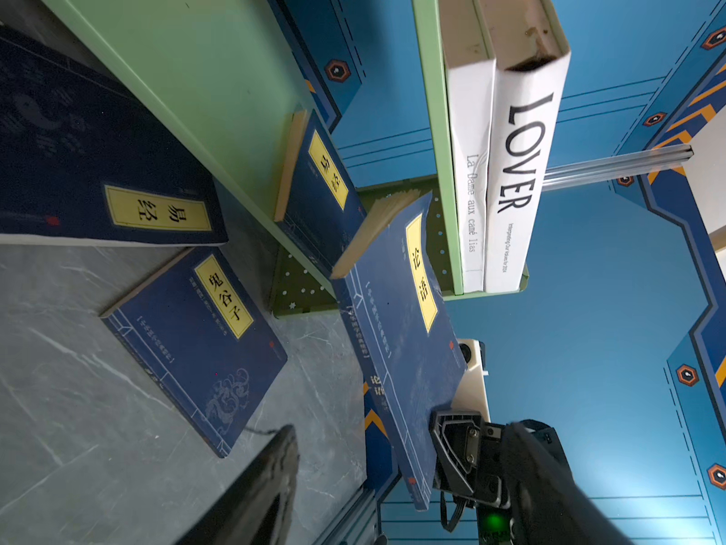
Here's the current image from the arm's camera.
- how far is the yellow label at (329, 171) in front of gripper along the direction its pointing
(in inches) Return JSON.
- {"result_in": 11.6}
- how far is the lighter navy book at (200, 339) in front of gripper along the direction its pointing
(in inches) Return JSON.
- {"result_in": 7.4}
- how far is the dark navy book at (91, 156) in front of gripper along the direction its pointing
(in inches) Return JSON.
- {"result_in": 7.2}
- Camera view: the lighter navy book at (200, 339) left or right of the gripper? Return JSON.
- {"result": "left"}
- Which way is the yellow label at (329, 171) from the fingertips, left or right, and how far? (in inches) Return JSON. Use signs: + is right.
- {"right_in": -3.1}
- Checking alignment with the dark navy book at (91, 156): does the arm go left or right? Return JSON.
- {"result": "left"}
